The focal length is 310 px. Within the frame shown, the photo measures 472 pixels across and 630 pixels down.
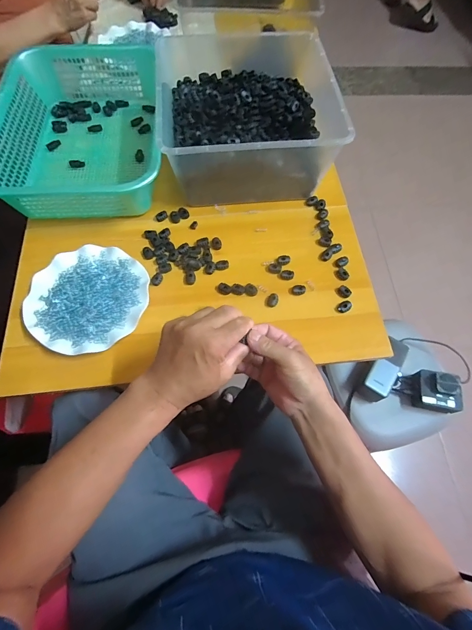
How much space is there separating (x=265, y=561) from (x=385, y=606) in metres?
0.145

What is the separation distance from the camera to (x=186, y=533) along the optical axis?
456 mm

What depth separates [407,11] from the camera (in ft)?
5.512

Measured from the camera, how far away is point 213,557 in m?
0.400

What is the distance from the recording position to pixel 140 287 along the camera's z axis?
0.496 metres

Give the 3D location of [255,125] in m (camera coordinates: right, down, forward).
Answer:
(0.036, -0.345, 0.565)

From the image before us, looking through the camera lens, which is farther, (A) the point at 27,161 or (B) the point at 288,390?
(A) the point at 27,161

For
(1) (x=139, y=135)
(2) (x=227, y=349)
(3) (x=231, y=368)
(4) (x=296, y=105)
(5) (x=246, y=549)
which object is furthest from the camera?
(1) (x=139, y=135)

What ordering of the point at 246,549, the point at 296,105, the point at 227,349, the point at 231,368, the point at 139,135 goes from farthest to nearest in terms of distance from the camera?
the point at 139,135 → the point at 296,105 → the point at 246,549 → the point at 231,368 → the point at 227,349

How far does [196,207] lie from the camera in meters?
0.585

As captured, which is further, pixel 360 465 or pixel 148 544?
pixel 148 544

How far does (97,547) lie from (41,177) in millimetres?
620

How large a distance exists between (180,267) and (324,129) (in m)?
0.354

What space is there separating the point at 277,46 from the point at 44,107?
564mm

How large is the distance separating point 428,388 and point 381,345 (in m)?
0.213

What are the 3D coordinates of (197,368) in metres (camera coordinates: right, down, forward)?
(-0.040, 0.056, 0.322)

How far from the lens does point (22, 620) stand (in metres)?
0.252

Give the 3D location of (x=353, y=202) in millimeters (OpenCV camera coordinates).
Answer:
(442, -423, 1163)

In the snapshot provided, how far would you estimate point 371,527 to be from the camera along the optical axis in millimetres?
341

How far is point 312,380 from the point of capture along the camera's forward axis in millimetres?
358

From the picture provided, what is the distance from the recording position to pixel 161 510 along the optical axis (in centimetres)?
45.6

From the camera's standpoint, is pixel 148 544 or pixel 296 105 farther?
pixel 296 105

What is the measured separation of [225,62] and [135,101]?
276mm
